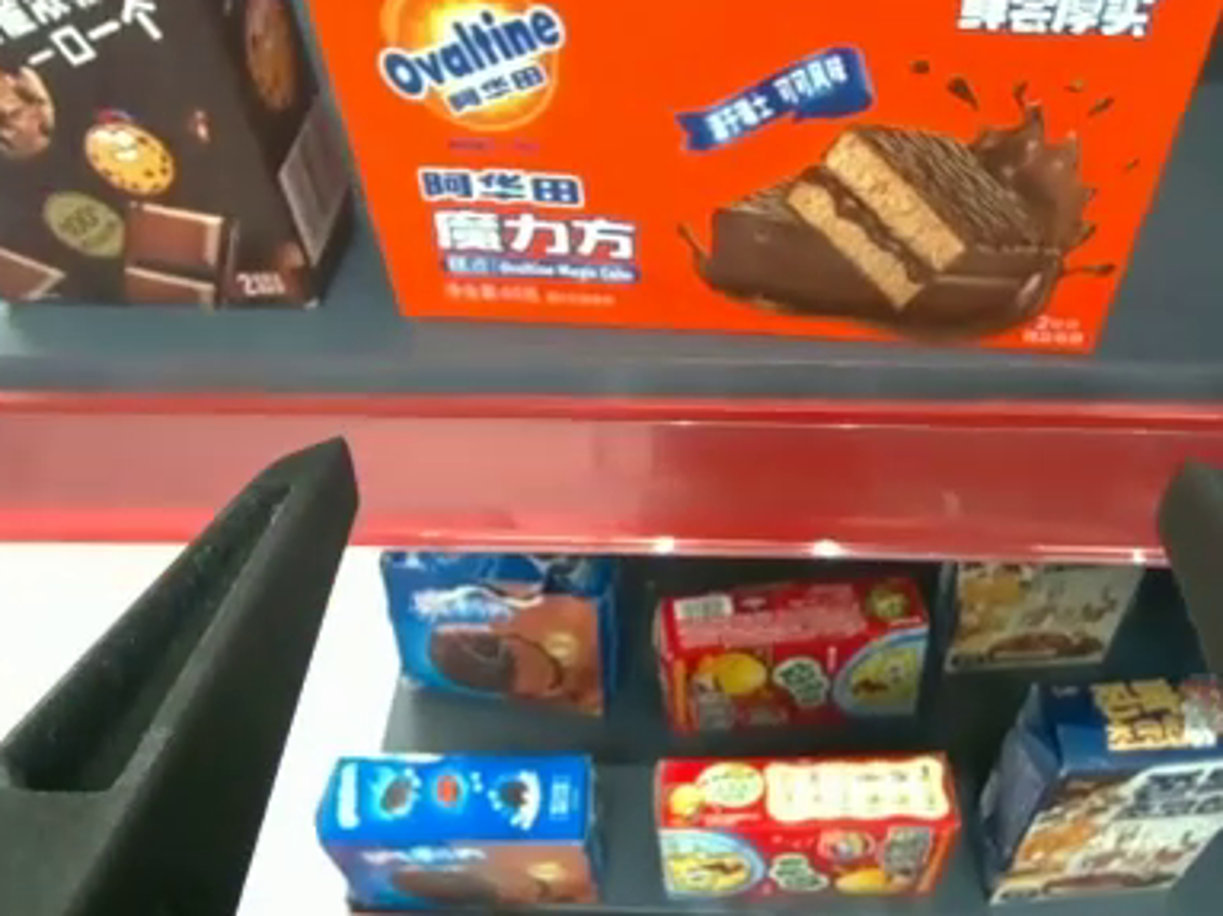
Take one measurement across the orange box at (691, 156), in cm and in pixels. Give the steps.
Physical size ≈ 15.7 cm
Endpoints: (356, 156), (1167, 156)
Size in the image = 1167 - 356 = 811 px
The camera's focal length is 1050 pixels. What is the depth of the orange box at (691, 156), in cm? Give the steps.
Depth = focal length * physical size / size in the image = 1050 * 15.7 / 811 = 20.3 cm
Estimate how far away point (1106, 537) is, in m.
0.234
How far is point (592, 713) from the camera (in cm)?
59.3
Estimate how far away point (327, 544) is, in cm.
11.7
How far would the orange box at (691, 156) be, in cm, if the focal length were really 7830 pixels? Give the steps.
Depth = focal length * physical size / size in the image = 7830 * 15.7 / 811 = 151.6 cm
